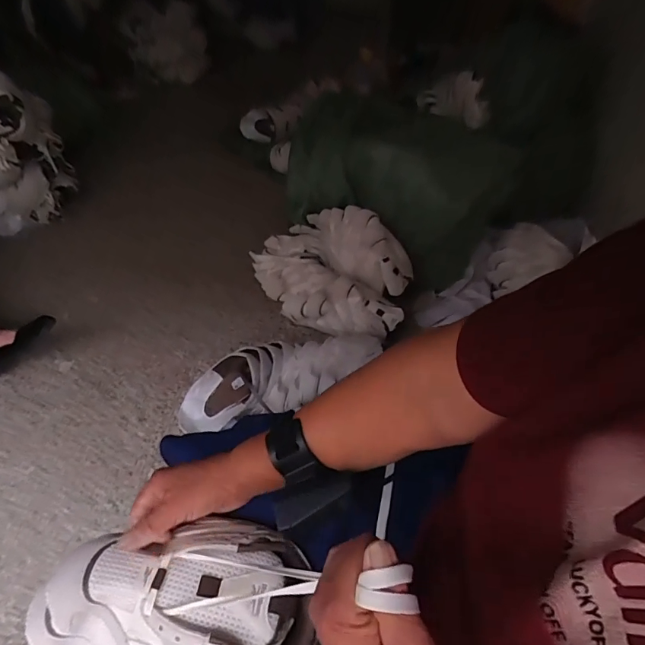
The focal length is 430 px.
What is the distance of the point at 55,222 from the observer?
61.29 inches

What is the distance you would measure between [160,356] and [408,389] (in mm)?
915

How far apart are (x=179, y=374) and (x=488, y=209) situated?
922 millimetres

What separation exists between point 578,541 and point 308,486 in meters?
0.20

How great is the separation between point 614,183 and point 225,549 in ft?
4.69

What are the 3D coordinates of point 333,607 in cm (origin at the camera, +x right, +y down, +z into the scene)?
(0.6, 15.1, 23.1)

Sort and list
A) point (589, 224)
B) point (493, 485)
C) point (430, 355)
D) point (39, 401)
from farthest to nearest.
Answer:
point (589, 224)
point (39, 401)
point (430, 355)
point (493, 485)

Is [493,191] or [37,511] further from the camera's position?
[493,191]

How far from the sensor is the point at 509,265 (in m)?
1.14

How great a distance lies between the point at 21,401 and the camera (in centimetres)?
102.6

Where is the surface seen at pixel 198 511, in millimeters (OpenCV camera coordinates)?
(-106, 163, 374)

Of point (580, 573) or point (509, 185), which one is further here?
point (509, 185)

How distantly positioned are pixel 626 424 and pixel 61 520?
955 mm

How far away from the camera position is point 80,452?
931 millimetres

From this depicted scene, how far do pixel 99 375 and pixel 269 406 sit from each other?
0.48 meters

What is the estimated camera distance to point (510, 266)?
1.13 meters

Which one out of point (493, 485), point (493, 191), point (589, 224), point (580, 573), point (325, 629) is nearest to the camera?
point (580, 573)

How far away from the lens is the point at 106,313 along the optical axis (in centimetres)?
126.5

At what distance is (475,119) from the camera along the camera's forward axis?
3.782ft

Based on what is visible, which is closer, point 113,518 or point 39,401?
point 113,518

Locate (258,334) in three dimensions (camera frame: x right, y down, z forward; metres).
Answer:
(-0.172, 0.032, 1.178)

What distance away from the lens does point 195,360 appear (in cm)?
111.0

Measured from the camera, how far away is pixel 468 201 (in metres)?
1.13
